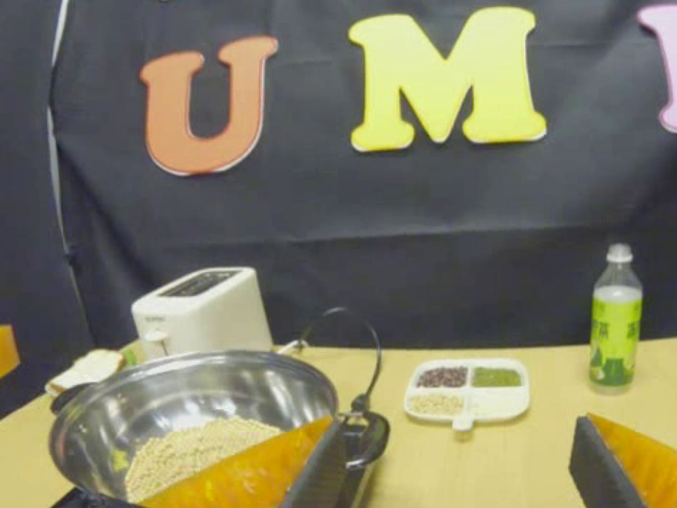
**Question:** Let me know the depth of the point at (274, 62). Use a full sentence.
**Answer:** The depth at the point at (274, 62) is 0.827 m.

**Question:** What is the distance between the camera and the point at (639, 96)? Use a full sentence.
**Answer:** The point at (639, 96) is at a depth of 0.657 m.

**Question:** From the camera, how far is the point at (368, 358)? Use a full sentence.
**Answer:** The estimated depth of the point at (368, 358) from the camera is 0.724 m.

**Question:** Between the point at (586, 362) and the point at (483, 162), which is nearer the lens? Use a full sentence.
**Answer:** Of the point at (483, 162) and the point at (586, 362), nearest the camera position is the point at (586, 362).

